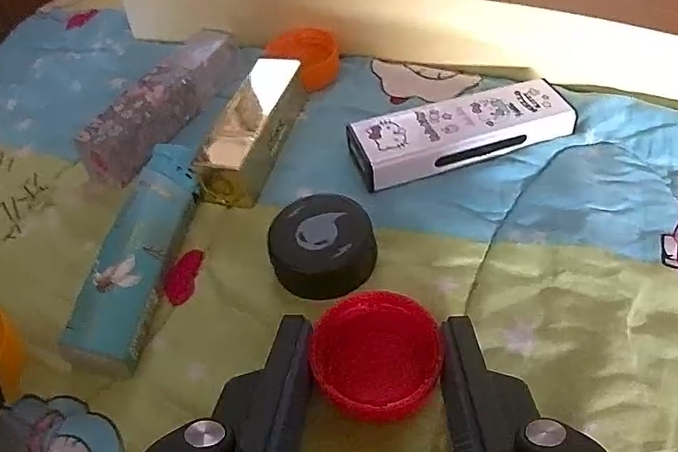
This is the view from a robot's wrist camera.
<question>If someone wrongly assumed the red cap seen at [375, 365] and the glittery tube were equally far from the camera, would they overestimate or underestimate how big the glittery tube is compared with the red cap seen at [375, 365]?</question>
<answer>underestimate</answer>
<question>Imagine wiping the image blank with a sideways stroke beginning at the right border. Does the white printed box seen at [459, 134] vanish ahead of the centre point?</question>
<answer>yes</answer>
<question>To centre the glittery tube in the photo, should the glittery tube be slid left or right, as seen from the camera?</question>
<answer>right</answer>
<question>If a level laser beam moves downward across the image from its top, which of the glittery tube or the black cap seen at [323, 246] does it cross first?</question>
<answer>the glittery tube</answer>
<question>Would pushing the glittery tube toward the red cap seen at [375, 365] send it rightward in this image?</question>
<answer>yes</answer>
